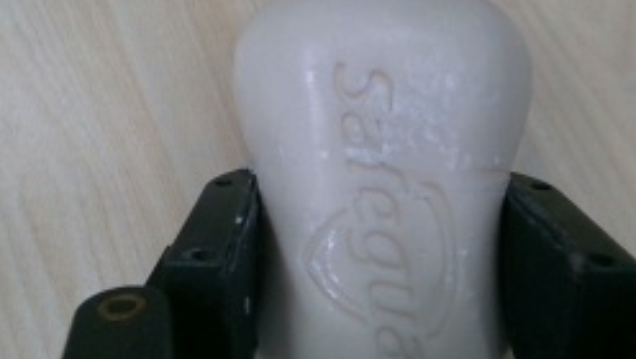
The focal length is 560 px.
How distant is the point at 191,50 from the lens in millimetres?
155

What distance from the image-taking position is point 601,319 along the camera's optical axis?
71 mm

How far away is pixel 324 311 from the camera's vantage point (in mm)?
81

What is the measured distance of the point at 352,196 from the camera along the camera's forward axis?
0.083 metres

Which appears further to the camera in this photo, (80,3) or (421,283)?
(80,3)

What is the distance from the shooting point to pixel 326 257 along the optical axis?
82 mm

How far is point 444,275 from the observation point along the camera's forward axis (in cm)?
8.2

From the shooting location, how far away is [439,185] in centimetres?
8.4

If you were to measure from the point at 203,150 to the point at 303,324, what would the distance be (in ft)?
0.268

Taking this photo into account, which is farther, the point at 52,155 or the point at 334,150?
the point at 52,155

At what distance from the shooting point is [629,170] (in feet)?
0.519

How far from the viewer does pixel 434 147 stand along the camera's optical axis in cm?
8.4

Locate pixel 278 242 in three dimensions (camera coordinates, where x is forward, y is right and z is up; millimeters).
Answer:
(87, -6, -10)

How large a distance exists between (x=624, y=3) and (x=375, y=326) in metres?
0.139

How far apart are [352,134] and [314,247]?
0.018 metres

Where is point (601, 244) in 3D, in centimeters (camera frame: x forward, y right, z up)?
(7.4, 3.8, -0.9)

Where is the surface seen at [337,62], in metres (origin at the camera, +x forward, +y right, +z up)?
(0.085, 0.003, 0.018)

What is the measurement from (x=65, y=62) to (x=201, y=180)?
1.97 inches

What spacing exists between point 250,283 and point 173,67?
0.089 meters

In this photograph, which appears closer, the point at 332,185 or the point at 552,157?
the point at 332,185

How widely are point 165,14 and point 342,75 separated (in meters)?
0.090
